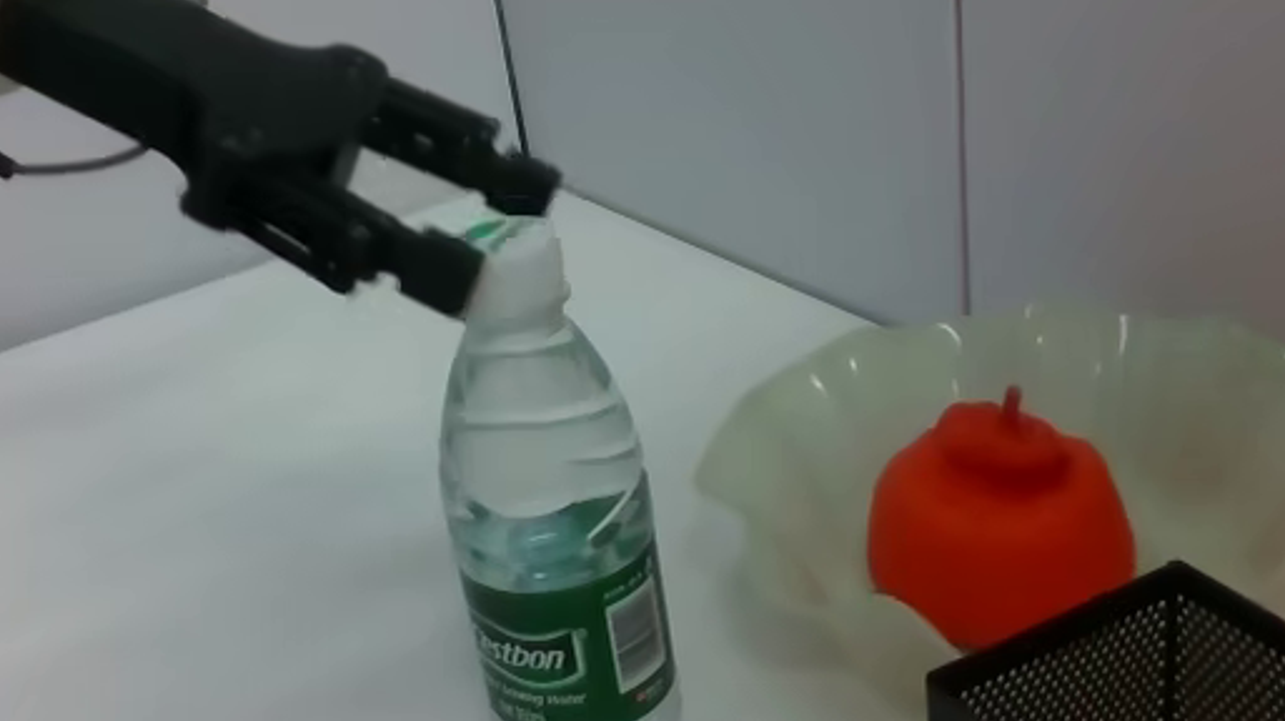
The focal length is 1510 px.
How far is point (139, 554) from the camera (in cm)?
64.1
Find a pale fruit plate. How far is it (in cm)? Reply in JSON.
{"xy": [1216, 429], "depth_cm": 53.5}
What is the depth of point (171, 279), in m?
0.91
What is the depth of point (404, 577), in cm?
59.4
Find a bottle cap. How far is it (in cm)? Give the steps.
Location: (527, 279)
Edges: (518, 219), (518, 319)
Size in the image = 319 - 219 = 100 px
Actual size ≈ 2.7 cm
Depth = focal length · actual size / size in the image = 1510 · 2.7 / 100 = 40.8 cm
